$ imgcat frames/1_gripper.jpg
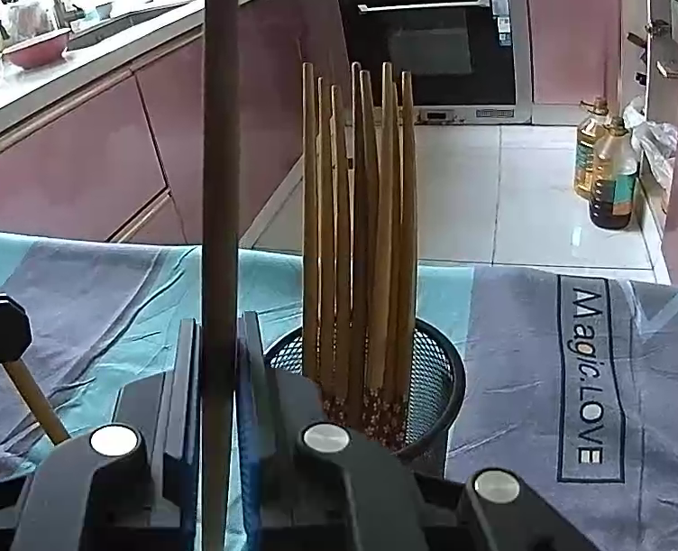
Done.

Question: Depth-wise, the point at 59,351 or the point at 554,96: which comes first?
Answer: Pretty sure it's the point at 59,351.

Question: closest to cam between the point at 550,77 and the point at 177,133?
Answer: The point at 177,133 is closest.

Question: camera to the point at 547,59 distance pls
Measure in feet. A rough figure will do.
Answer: The depth is 7 feet.

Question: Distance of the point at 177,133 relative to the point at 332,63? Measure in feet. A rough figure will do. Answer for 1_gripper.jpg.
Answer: Roughly 4 feet in a straight line.

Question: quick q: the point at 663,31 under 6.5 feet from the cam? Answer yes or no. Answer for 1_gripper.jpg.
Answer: yes

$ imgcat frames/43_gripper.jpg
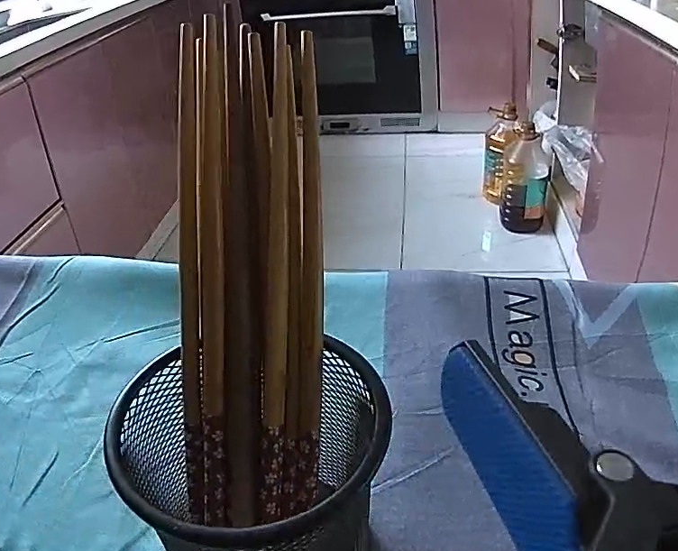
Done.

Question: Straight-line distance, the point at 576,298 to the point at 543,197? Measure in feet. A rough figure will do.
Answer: About 5 feet, straight-line.

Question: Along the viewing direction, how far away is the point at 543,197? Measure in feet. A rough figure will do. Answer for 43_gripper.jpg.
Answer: I'd say 5 feet.

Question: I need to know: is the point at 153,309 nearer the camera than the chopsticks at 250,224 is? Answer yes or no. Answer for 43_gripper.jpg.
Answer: no

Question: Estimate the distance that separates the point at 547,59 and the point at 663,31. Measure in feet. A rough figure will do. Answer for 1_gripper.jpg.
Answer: Straight line: 3 feet.

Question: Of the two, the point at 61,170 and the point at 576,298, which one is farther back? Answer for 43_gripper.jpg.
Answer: The point at 61,170 is deeper.

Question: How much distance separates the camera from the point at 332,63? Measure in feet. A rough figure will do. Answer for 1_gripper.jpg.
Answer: That's 8 feet.

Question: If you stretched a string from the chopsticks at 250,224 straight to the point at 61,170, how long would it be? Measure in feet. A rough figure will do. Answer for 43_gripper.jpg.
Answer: I'd say 4 feet.

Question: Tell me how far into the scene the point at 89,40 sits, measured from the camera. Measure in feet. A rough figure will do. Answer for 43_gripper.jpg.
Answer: About 4 feet from the camera.

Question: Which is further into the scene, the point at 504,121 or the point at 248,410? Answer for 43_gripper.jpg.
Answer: The point at 504,121, by depth.

